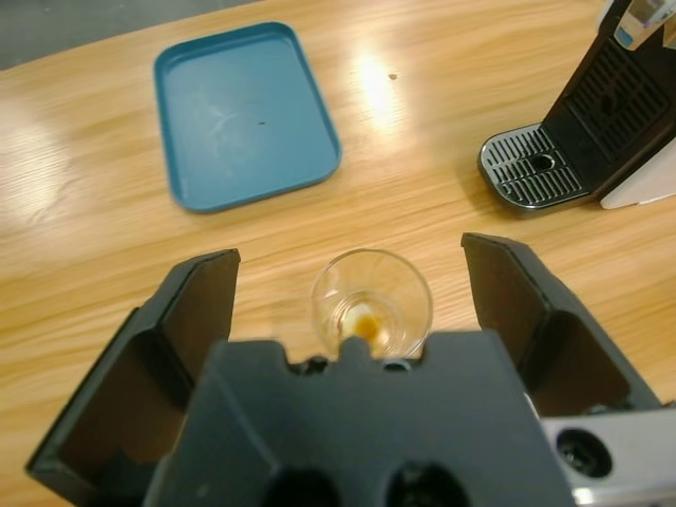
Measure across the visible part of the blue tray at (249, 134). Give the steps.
Real span: about 17.1 cm
Edge pixels: (163, 135), (320, 96)
Apparent span = sqrt((320 - 163)^2 + (135 - 96)^2) = 162 px
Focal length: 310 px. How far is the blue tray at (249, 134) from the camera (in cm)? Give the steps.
Distance from the camera = focal length * real span / apparent span = 310 * 17.1 / 162 = 32.7 cm
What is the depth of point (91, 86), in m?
0.364
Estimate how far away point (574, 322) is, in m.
0.071
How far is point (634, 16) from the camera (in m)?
0.164
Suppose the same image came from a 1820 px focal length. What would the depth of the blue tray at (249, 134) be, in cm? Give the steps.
Distance from the camera = focal length * real span / apparent span = 1820 * 17.1 / 162 = 192.1 cm
